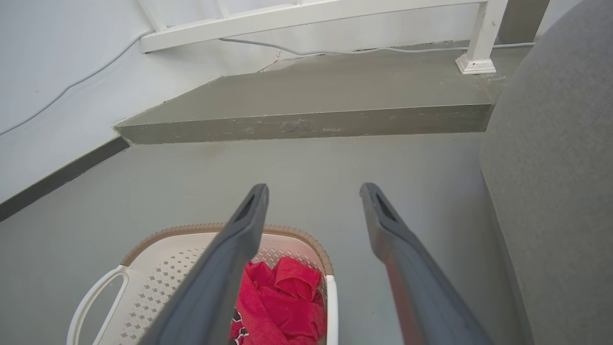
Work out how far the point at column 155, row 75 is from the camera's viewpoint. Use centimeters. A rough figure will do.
Around 70 cm.

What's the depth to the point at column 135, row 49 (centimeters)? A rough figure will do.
64 cm from the camera.

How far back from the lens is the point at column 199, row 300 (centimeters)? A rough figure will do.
Estimated at 6 cm.

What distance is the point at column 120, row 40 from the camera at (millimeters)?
Depth: 606 mm.

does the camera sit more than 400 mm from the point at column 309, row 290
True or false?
false

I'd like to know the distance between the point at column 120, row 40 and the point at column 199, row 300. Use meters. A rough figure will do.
That's roughly 0.82 m.

